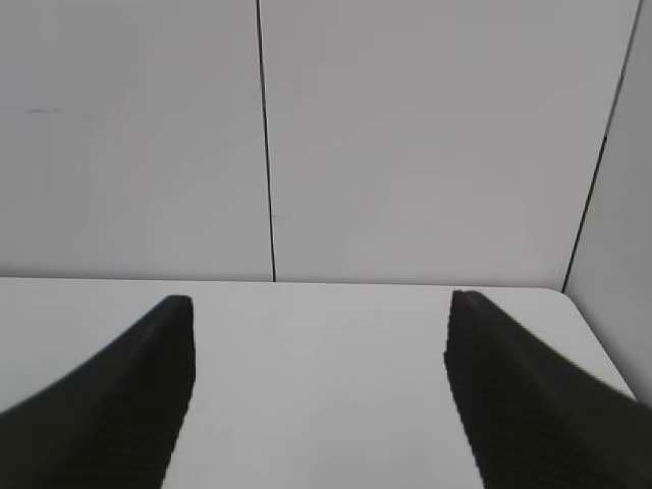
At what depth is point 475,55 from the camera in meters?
0.53

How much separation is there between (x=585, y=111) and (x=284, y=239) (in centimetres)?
37.8

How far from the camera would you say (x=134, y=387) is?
8.6cm

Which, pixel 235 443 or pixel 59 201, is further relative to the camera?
pixel 59 201

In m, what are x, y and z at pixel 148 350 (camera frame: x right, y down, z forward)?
(-0.033, 0.023, 0.092)

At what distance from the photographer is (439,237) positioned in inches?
24.92

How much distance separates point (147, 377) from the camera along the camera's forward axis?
92mm

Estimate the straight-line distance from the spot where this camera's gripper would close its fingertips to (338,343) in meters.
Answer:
0.45

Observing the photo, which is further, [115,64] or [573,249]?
[573,249]

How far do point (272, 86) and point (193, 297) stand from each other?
28.2cm

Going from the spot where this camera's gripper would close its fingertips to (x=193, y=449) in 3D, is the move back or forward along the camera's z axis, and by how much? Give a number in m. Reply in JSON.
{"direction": "forward", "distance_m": 0.319}

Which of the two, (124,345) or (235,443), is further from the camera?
(235,443)

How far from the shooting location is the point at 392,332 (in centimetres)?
57.6

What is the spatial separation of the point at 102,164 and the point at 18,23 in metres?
0.17

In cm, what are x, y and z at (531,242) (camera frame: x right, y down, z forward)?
(25.5, 2.1, 63.1)

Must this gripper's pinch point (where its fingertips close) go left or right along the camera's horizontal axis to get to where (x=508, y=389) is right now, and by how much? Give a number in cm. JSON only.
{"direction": "right", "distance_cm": 3.3}

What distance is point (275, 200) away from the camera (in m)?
0.62

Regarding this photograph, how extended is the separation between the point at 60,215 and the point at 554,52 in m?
0.61

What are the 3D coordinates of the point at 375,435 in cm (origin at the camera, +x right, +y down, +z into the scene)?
(4.2, 18.9, 45.3)

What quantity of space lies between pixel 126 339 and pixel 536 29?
0.54 m

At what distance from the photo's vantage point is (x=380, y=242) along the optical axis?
64.0cm

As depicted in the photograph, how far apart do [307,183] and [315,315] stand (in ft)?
0.52

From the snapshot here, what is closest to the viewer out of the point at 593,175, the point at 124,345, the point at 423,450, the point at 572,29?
the point at 124,345

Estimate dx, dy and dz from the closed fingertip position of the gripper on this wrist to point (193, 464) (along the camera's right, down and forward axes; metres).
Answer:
(-0.114, 0.177, 0.307)

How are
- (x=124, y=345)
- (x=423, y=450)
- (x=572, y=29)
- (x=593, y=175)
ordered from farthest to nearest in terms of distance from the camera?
(x=593, y=175), (x=572, y=29), (x=423, y=450), (x=124, y=345)

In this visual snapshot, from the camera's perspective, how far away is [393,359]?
537 millimetres

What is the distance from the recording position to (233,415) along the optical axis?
1.550ft
